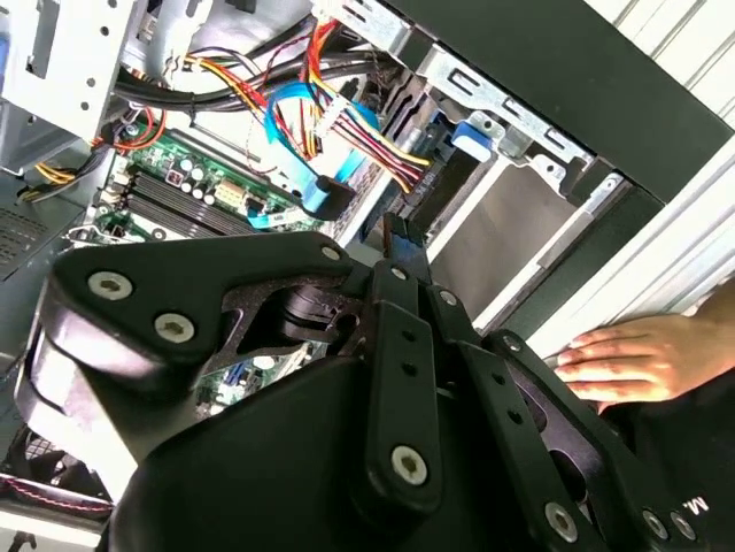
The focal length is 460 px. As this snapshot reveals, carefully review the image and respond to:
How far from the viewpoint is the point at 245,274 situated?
9.0 cm

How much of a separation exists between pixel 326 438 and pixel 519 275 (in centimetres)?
16.8

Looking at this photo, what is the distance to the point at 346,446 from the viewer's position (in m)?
0.072

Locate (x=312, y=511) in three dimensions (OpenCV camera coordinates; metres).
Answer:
(-0.007, 0.032, 0.060)

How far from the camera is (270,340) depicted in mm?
107

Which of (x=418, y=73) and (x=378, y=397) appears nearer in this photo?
(x=378, y=397)

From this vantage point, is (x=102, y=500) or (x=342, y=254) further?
(x=102, y=500)

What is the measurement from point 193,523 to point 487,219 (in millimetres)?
293

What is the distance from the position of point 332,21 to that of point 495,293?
0.541 ft

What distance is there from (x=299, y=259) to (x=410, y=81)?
0.656ft

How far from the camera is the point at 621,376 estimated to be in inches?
16.54

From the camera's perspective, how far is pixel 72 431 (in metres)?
0.072

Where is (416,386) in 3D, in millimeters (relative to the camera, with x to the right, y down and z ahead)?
(9, 20, 81)

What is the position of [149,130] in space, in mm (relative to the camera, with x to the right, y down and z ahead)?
(-152, -100, 316)

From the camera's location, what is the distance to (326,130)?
0.185 meters

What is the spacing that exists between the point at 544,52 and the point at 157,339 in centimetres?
15.8

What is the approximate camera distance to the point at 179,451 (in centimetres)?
5.9

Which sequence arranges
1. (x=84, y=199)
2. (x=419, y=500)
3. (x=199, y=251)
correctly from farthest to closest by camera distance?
1. (x=84, y=199)
2. (x=199, y=251)
3. (x=419, y=500)

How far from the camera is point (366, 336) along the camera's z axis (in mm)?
96

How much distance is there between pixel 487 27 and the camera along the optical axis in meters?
0.154

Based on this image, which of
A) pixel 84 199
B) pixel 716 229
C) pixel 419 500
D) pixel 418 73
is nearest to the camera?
pixel 419 500

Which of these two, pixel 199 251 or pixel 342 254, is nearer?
pixel 199 251

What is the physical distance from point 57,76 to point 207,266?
5.42 inches
